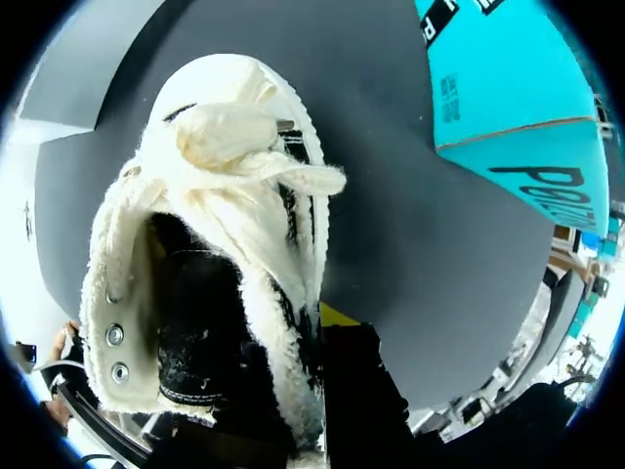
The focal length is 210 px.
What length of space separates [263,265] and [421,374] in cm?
29.3

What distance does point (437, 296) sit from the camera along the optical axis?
0.184 meters

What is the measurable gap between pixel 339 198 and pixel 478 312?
0.243 meters

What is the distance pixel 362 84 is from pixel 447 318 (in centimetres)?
26.1

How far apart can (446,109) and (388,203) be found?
3.99 inches

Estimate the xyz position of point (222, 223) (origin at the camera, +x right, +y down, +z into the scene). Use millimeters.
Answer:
(-29, -3, 63)

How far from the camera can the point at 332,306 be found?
0.582 feet

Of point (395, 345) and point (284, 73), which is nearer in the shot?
point (284, 73)

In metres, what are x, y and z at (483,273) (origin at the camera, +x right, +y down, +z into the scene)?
(0.207, 0.050, 0.184)

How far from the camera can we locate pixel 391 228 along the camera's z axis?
0.166 meters

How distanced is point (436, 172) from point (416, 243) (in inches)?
2.68

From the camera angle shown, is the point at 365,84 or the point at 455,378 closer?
the point at 365,84

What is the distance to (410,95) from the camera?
14.3 centimetres

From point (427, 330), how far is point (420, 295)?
56 mm

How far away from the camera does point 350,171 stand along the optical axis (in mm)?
155

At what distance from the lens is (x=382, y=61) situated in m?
0.136

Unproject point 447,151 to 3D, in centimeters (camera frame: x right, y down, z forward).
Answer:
(11.5, -6.9, 14.0)

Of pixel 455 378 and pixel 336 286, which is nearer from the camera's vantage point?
pixel 336 286

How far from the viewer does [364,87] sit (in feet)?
0.464

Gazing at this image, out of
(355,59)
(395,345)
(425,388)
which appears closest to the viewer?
(355,59)

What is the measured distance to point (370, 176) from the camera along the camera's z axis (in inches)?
6.18

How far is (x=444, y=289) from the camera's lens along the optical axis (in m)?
0.183

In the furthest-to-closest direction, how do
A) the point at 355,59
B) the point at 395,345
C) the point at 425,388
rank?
the point at 425,388 > the point at 395,345 > the point at 355,59
